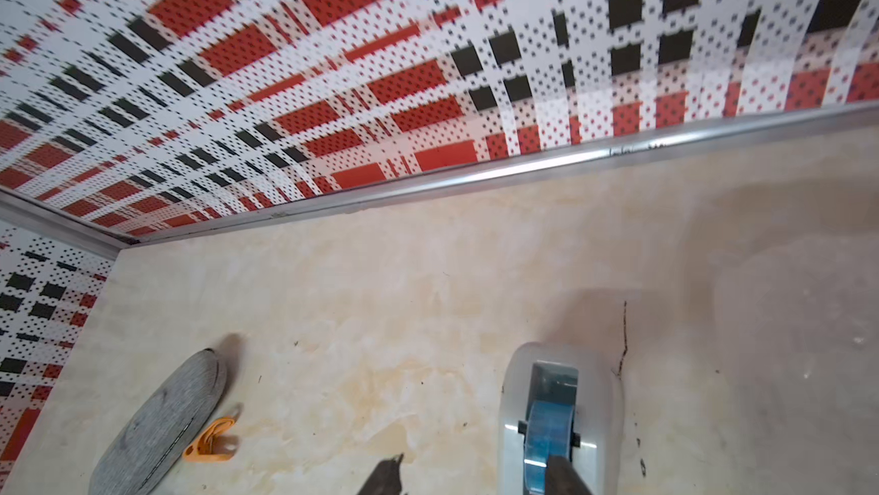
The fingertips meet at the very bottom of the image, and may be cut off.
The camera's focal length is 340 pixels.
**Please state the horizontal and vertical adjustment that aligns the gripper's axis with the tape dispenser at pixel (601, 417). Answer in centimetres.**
Right by 6.1 cm, then down by 2.9 cm

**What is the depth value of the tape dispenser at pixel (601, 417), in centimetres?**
Roughly 15.6 cm

